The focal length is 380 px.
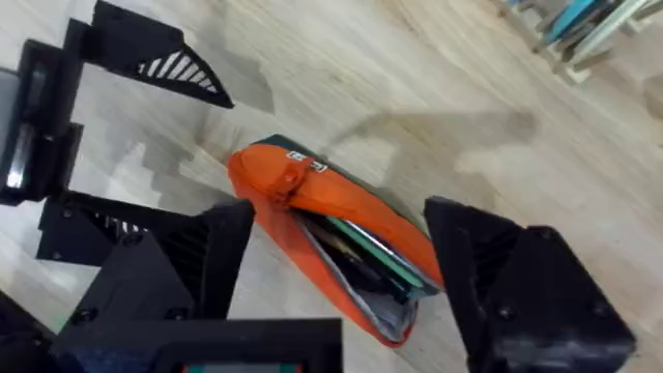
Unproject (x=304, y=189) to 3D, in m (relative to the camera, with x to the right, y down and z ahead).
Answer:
(-0.026, 0.006, 0.307)

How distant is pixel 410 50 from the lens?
0.378 meters

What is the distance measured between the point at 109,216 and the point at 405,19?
31.5 cm

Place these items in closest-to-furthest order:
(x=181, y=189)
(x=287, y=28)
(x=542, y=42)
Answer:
(x=542, y=42) < (x=287, y=28) < (x=181, y=189)

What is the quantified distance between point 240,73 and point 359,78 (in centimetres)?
12.5

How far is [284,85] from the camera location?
394mm

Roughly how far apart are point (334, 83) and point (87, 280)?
0.360m

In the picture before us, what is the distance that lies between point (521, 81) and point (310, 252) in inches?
10.30

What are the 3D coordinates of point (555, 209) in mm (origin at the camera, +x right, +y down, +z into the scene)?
(217, 28, 375)

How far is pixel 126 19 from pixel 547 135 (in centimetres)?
36.9

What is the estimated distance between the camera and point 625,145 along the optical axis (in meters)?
0.364

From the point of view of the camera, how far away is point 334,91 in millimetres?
389

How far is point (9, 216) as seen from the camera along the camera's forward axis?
1.440 feet

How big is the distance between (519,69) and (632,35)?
10.5cm

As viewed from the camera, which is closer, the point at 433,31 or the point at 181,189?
the point at 433,31

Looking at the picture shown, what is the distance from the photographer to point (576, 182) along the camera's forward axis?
14.62 inches

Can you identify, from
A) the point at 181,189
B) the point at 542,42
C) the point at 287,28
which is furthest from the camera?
the point at 181,189

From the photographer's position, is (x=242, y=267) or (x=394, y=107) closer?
(x=394, y=107)

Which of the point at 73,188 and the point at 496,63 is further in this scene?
the point at 73,188

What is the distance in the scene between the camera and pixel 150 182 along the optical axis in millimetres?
418

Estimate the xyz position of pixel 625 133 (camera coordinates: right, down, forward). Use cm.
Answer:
(27.7, -4.6, 36.3)

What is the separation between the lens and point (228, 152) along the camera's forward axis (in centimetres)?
40.6

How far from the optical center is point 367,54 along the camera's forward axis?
1.256 feet
